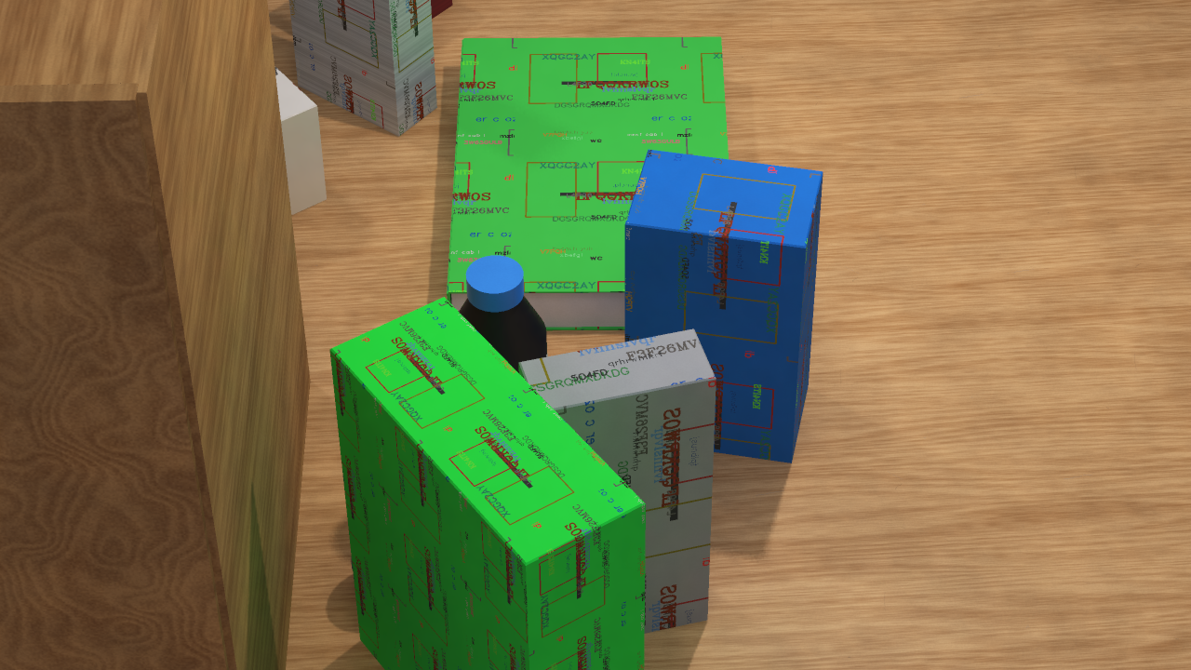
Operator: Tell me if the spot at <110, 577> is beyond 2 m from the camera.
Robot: nope
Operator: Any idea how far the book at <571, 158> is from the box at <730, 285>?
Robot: approx. 0.26 m
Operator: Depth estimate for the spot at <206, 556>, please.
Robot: approx. 1.08 m
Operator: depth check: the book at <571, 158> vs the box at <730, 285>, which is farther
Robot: the book
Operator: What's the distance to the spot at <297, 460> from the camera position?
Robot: approx. 1.41 m
